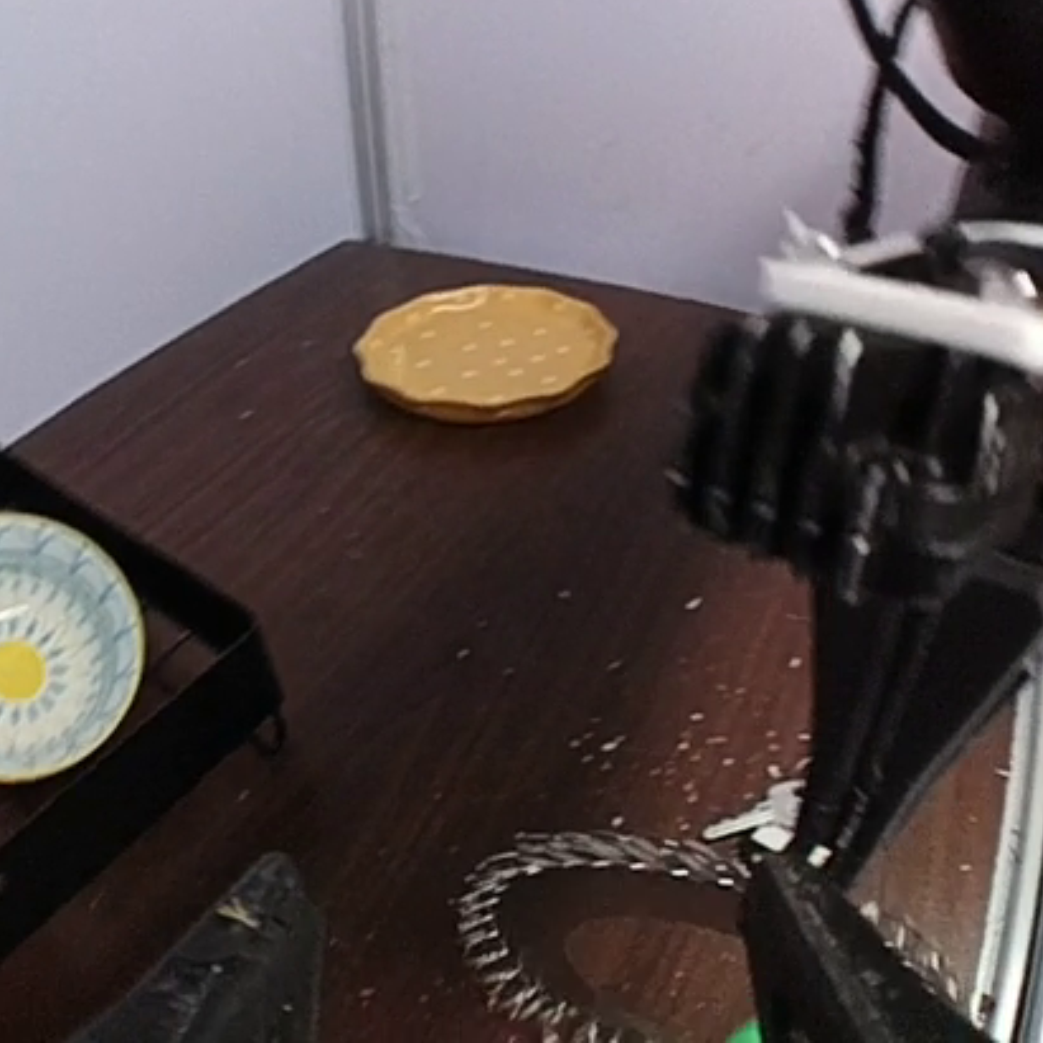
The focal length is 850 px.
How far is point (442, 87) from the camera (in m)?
0.832
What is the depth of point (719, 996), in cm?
26.9
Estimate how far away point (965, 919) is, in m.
0.282
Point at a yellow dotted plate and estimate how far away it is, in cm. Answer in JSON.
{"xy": [478, 356], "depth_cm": 65.6}
